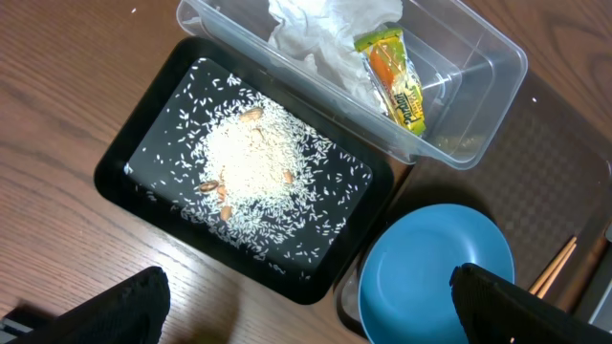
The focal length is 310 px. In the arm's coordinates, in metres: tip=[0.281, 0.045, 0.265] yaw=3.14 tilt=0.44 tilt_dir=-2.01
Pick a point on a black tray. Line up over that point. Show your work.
Black tray: pixel (128, 192)
Spot straight below the gripper: (261, 188)
Error right in the picture ~ -0.144 m
Error up in the picture ~ -0.003 m
Picture right, in the arm's axes = (cos(yaw), sin(yaw)) = (cos(3.14), sin(3.14)) = (-1.000, 0.002)
Picture up, in the arm's axes = (-sin(yaw), cos(yaw)) = (-0.002, -1.000)
Move = error right * picture right + error up * picture up = -0.144 * (-1.000, 0.002) + (-0.003) * (-0.002, -1.000) = (0.144, 0.003) m
New position = tip + move = (0.281, 0.045) + (0.144, 0.003) = (0.425, 0.048) m
Distance to move = sqrt(0.144**2 + 0.003**2) = 0.144 m
Lined up before the move (within 0.02 m)? 0.144 >= 0.02, so no
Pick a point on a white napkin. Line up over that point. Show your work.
White napkin: pixel (317, 30)
Spot straight below the gripper: (261, 188)
Error right in the picture ~ 0.059 m
Error up in the picture ~ 0.175 m
Picture right, in the arm's axes = (cos(yaw), sin(yaw)) = (cos(3.14), sin(3.14)) = (-1.000, 0.002)
Picture up, in the arm's axes = (-sin(yaw), cos(yaw)) = (-0.002, -1.000)
Move = error right * picture right + error up * picture up = 0.059 * (-1.000, 0.002) + 0.175 * (-0.002, -1.000) = (-0.059, -0.175) m
New position = tip + move = (0.281, 0.045) + (-0.059, -0.175) = (0.222, -0.130) m
Distance to move = sqrt((-0.059)**2 + (-0.175)**2) = 0.185 m
Lined up before the move (within 0.02 m)? 0.185 >= 0.02, so no
